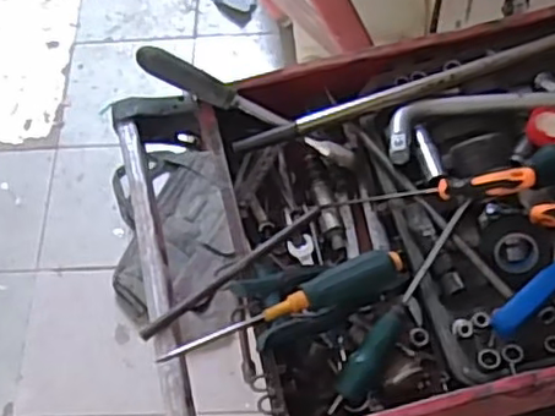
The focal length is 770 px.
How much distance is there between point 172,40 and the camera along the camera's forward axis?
1879mm

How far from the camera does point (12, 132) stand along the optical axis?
1.785 meters

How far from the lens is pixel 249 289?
65.6 cm

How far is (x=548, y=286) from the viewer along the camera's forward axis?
64.7 cm

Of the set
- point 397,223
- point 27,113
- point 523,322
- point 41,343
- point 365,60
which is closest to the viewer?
point 523,322

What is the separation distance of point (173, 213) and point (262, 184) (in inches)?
33.49

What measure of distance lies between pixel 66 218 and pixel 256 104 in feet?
3.252

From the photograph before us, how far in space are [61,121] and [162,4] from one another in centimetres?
40.7

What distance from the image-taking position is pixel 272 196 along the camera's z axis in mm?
806

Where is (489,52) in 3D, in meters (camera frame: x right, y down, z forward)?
(0.221, -0.163, 0.795)

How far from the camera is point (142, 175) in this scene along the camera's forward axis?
74.0cm

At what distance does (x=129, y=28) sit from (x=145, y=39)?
0.058 metres

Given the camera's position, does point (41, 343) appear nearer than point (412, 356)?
No

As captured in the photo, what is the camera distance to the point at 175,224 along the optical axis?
5.325ft

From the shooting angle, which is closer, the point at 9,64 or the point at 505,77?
the point at 505,77

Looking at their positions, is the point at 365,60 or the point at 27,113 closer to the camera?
the point at 365,60

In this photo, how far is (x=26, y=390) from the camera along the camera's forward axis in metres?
1.522

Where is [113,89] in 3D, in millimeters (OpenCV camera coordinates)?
(-384, -277, 1803)

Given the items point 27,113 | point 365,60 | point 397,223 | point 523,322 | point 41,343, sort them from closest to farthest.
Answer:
point 523,322 → point 397,223 → point 365,60 → point 41,343 → point 27,113

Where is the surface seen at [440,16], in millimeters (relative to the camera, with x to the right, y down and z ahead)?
(335, -394, 1570)

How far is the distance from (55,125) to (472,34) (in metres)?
1.219

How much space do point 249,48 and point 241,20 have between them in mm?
83

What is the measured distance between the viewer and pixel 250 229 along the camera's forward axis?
2.558 ft
